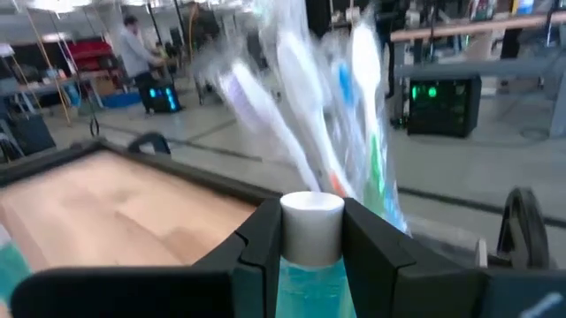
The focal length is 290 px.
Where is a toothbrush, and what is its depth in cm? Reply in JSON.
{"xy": [252, 102], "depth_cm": 13.2}
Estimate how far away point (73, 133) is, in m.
4.202
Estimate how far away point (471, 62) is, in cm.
238.7
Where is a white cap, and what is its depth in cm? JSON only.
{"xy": [313, 208], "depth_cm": 9.0}
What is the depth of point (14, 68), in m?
4.599
